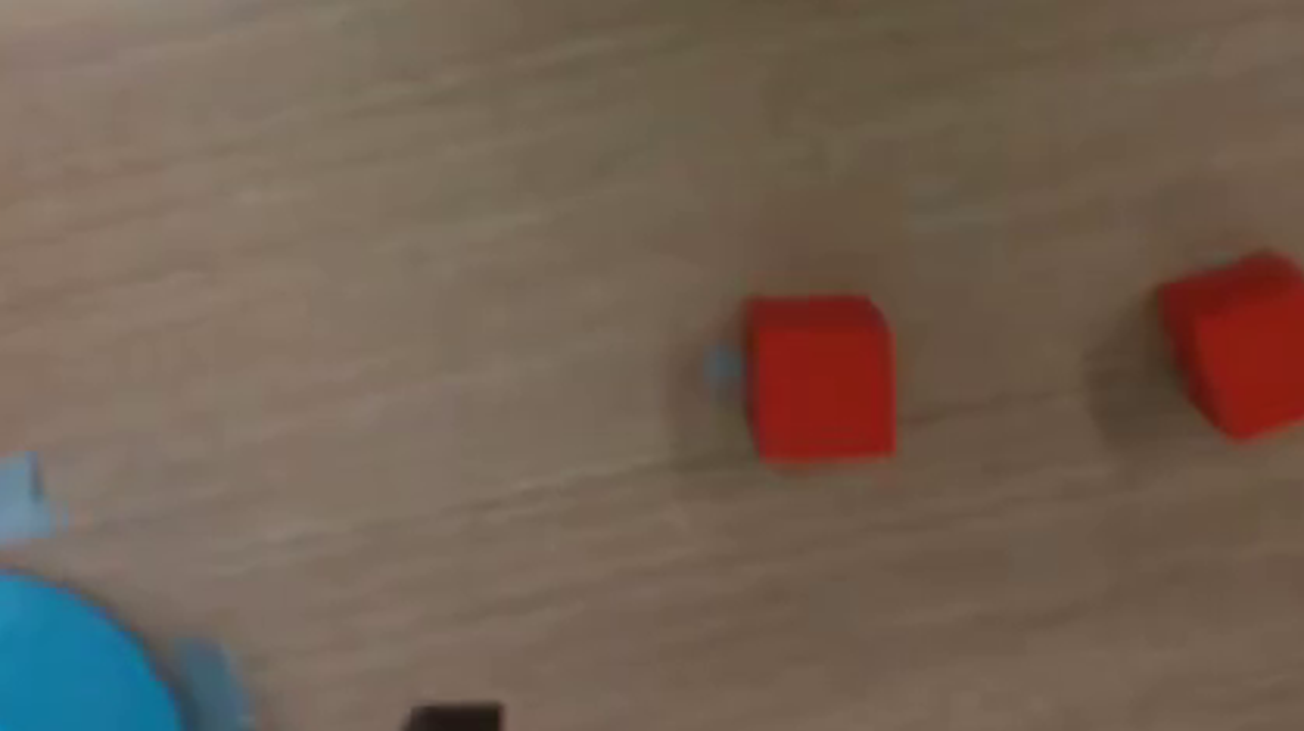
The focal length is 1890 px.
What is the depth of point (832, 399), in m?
0.351
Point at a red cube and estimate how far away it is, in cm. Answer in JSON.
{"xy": [823, 349], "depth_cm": 35.1}
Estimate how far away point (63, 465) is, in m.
0.376
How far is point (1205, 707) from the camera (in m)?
0.392
